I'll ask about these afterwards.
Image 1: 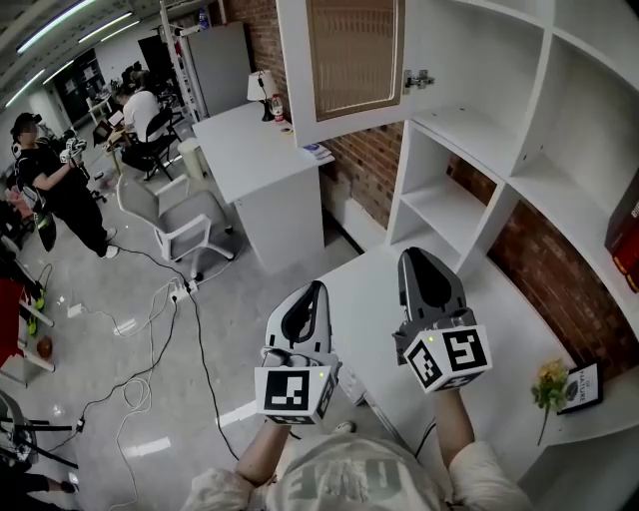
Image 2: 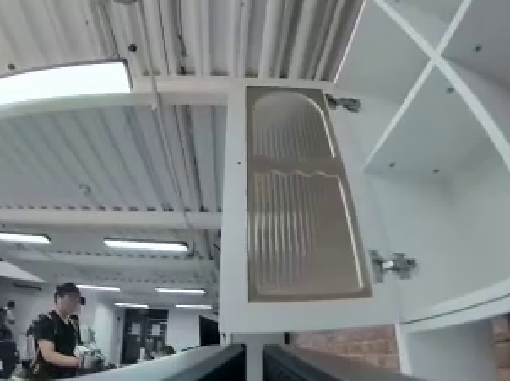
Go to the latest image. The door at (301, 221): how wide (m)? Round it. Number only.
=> 0.30
